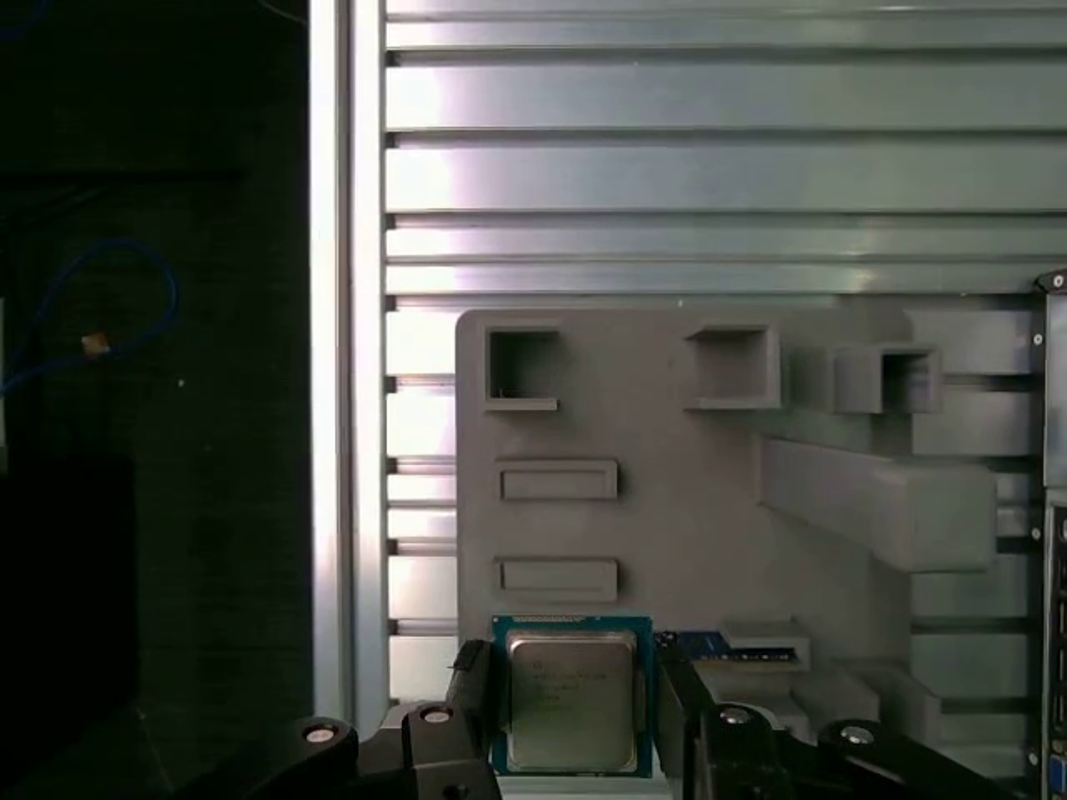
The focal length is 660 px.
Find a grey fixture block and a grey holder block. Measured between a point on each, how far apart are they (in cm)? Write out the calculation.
Grey fixture block: pixel (524, 579), depth ≈ 30.8 cm
Grey holder block: pixel (924, 517), depth ≈ 17.5 cm
Offset in the image plane ≈ 12.0 cm
Depth offset = 30.8 − 17.5 = 13.3 cm
Distance = √(offset in the image plane² + depth offset²) = √(12.0² + 13.3²) = 17.9 cm
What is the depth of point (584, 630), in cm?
15.0
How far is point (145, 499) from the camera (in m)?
1.176
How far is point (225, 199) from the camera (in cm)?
117.3
